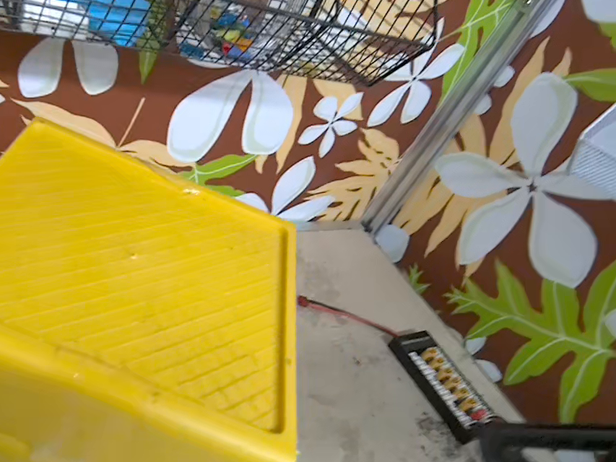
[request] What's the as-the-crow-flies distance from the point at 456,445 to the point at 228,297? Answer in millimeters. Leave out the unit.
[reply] 455
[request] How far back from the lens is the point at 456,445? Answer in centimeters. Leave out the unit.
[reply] 63.1
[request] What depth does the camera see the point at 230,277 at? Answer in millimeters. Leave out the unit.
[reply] 297
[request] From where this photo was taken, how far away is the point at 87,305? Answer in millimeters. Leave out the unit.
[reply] 223
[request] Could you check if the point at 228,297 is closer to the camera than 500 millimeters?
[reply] yes
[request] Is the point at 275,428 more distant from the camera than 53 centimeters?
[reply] no
